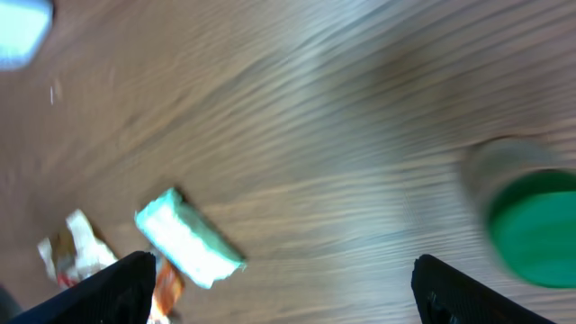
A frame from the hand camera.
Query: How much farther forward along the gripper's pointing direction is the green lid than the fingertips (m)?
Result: ~0.057 metres
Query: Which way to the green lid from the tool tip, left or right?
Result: Right
